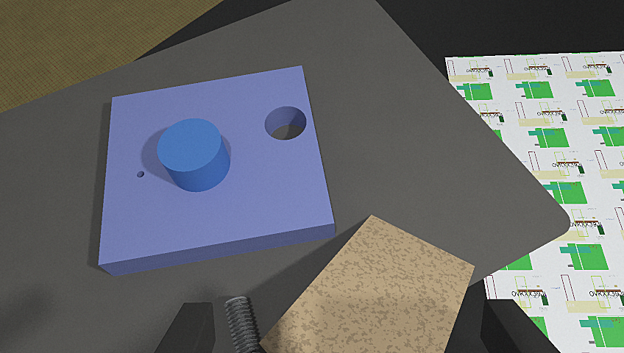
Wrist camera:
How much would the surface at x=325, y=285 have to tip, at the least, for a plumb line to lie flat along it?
57 deg

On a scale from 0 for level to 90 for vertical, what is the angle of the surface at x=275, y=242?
90 deg

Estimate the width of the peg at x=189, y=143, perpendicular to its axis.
46 mm

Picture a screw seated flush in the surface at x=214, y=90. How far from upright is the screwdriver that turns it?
0 deg

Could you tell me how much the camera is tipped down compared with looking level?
59 deg

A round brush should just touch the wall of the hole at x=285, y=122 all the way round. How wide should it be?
34 mm

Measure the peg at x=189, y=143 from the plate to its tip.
29 mm

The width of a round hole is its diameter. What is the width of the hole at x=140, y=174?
6 mm

